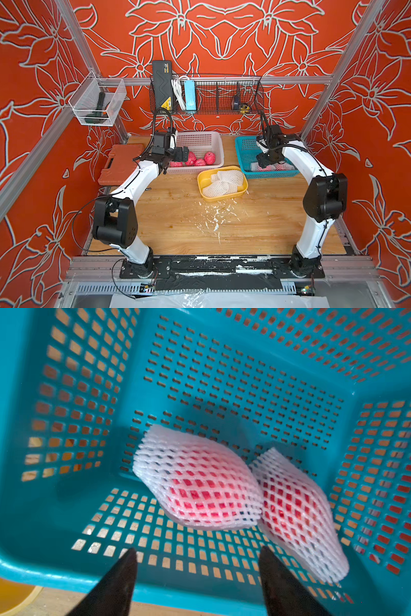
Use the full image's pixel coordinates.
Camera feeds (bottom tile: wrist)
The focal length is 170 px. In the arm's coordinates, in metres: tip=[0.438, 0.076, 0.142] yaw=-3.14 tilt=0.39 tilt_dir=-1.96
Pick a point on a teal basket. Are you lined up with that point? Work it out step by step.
Teal basket: at (37, 348)
Spot straight below the gripper: (190, 516)
Offset right in the picture ≈ -0.090 m
Offset up in the picture ≈ 0.106 m
Picture right, in the arm's axes = (cos(yaw), sin(yaw)) = (cos(-3.14), sin(-3.14)) = (-1.000, -0.002)
Picture up, in the arm's axes = (-sin(yaw), cos(yaw)) = (0.002, -1.000)
Move = offset right × picture right + offset up × picture up = -0.090 × (-1.000, -0.002) + 0.106 × (0.002, -1.000) = (0.090, -0.106) m
New position = tip + move = (0.438, 0.076) + (0.090, -0.106) = (0.528, -0.030) m
Distance to move = √(0.090² + (-0.106)²) = 0.139 m
Lined up (within 0.02 m)? 0.139 ≥ 0.02, so no
